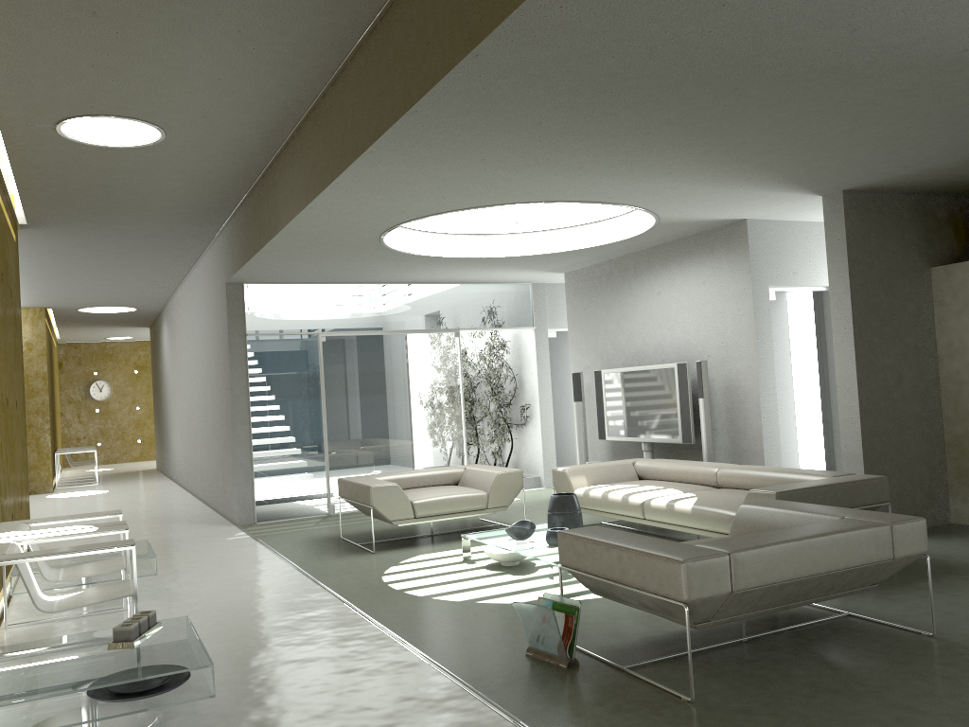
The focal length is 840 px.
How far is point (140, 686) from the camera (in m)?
3.425
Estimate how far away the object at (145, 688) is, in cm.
343.9
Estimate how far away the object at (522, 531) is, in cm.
619.8
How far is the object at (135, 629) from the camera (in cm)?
377.0
